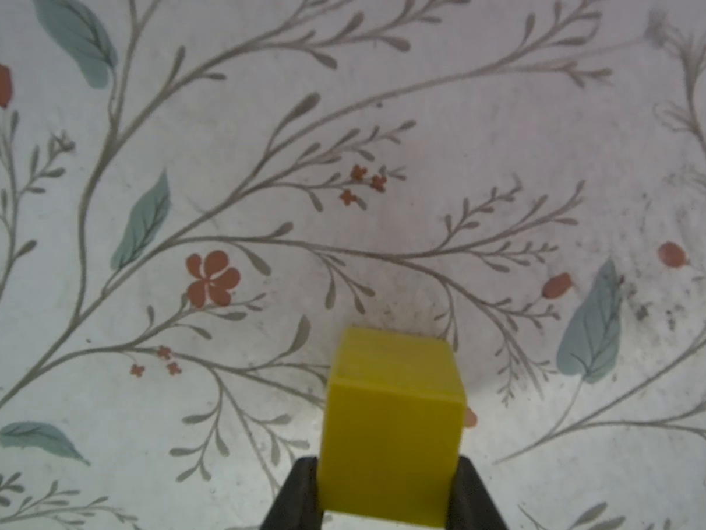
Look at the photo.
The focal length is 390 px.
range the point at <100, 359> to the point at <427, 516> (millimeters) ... 99
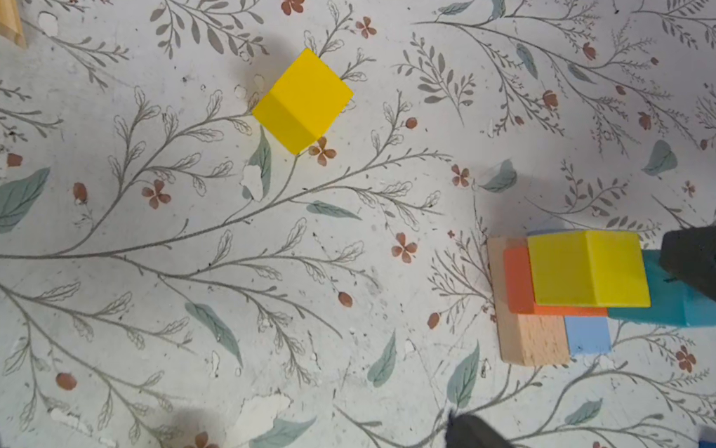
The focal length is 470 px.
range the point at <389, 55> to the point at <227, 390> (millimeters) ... 186
